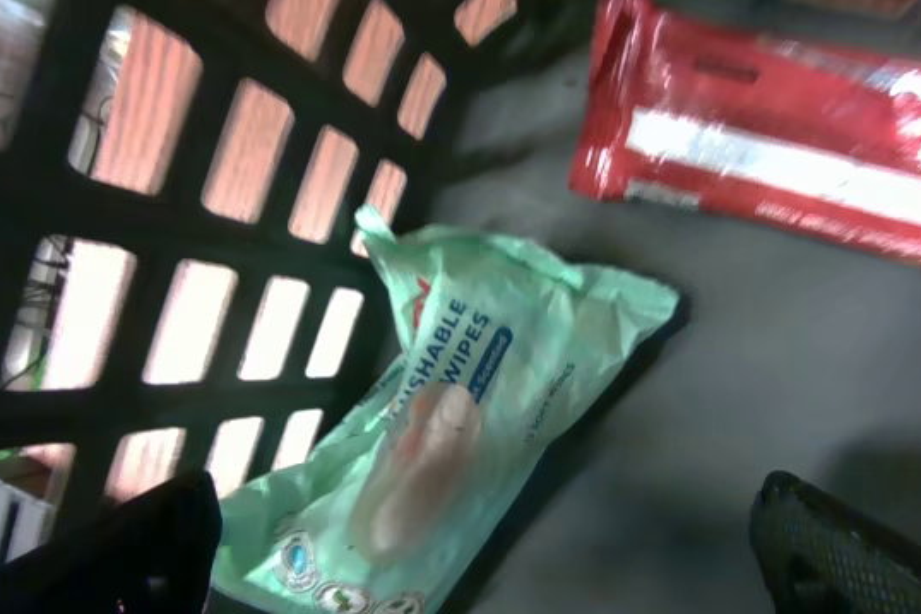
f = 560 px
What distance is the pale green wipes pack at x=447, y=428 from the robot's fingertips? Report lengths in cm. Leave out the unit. 3.1
